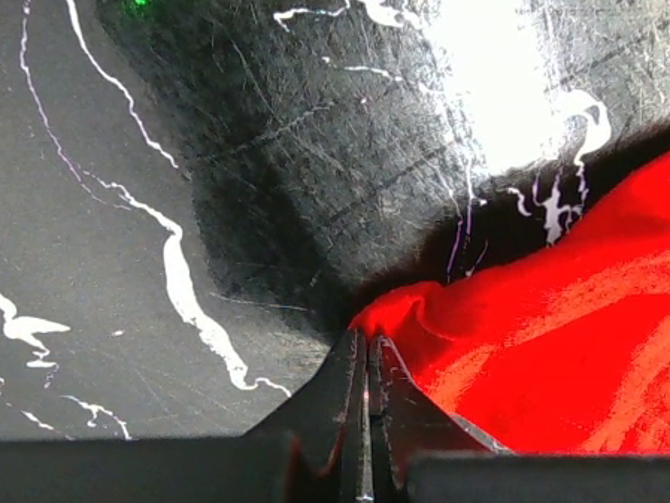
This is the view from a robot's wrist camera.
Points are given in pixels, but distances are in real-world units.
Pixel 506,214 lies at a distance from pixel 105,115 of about 4 inches.
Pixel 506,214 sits 5 inches from the camera.
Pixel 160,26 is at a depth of 4 inches.
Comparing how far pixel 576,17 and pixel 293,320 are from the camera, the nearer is pixel 576,17.
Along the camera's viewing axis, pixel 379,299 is 6 inches out.
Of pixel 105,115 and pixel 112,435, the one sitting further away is pixel 112,435.
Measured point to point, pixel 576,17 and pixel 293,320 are 4 inches apart.
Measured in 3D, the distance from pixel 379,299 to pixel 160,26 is 3 inches.
